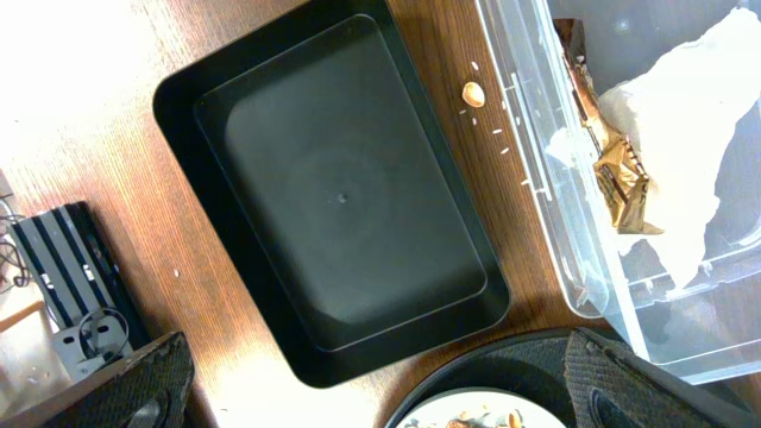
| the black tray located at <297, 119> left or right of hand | left |
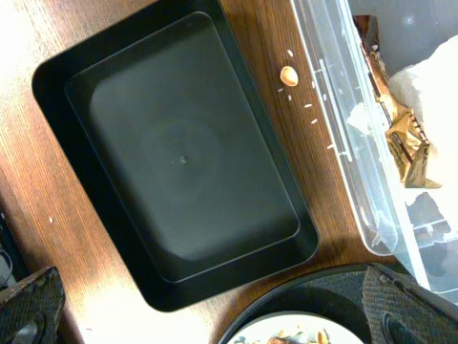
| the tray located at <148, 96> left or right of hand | left |
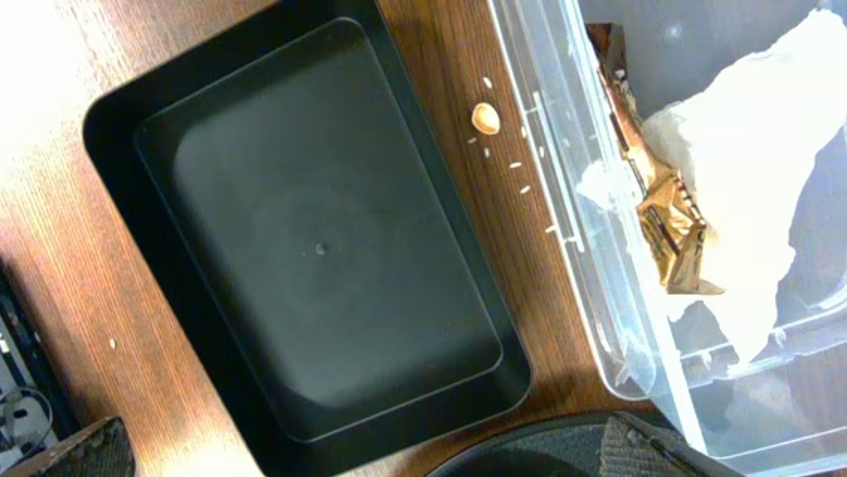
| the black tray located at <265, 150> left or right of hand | left |
